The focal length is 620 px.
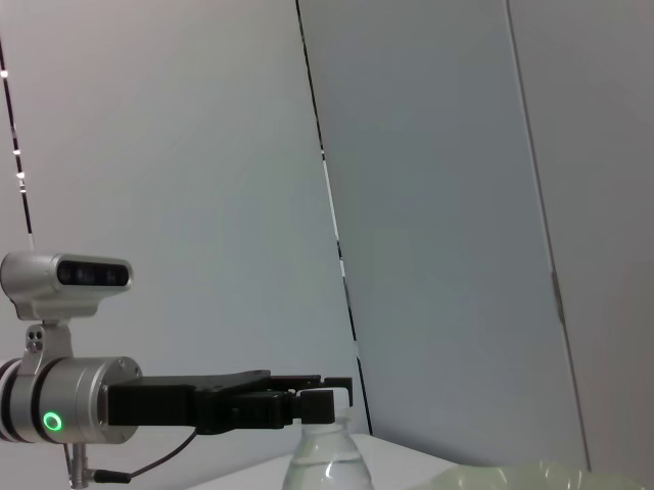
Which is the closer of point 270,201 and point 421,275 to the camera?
point 421,275

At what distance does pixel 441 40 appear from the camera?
0.659 m

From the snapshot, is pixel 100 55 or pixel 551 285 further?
pixel 100 55

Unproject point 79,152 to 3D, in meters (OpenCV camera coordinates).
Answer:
(-0.316, -0.117, 0.773)

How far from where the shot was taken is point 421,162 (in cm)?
71.6

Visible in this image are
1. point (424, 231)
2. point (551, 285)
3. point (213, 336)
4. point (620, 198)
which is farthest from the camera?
point (213, 336)

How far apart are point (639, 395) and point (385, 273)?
14.56 inches

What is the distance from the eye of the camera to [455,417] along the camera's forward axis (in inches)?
28.66

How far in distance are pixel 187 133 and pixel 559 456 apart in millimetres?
593

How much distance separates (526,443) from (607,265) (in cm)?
21.7

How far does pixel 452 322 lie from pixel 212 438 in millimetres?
356

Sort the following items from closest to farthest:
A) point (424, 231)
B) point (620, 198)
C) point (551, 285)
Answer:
point (620, 198)
point (551, 285)
point (424, 231)

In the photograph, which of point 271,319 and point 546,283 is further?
point 271,319

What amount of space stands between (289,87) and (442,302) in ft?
1.321

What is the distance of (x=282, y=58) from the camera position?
0.907 m

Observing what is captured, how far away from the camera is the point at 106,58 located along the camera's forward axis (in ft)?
2.623

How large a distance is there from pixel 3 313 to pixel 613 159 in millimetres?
662

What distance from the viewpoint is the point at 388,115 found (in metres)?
0.761

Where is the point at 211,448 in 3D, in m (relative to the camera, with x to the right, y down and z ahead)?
(-0.161, 0.265, 0.816)

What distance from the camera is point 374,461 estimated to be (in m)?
0.766

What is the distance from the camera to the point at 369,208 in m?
0.830

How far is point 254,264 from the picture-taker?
0.861 metres

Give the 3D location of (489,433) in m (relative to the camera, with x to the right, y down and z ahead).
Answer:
(0.169, 0.203, 0.677)
